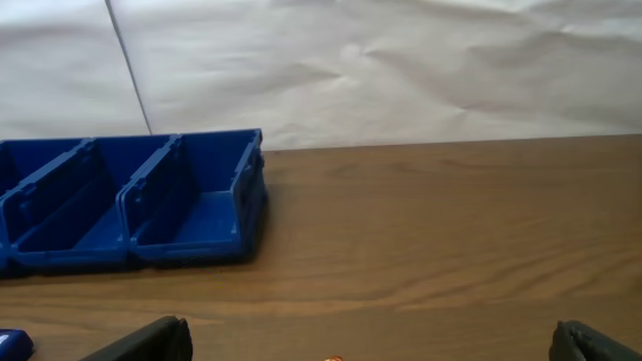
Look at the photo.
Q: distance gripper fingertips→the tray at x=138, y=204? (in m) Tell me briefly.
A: 0.336 m.
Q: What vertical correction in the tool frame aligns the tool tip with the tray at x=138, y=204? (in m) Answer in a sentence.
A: The gripper should go 0.097 m down.
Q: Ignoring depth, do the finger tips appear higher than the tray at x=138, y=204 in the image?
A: No.
